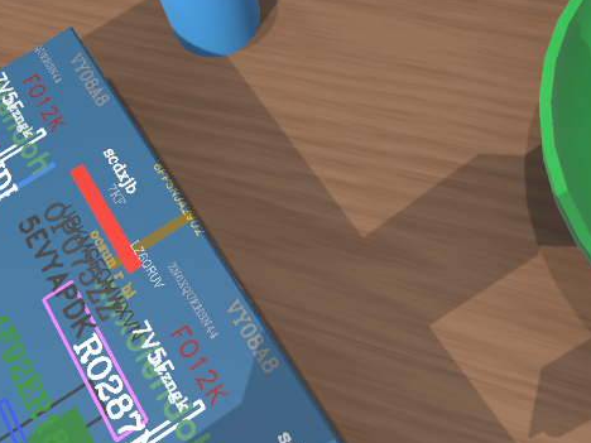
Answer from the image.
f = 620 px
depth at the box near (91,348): 164 mm
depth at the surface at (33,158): 186 mm
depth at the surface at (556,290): 192 mm
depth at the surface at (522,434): 178 mm
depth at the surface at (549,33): 222 mm
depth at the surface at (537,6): 227 mm
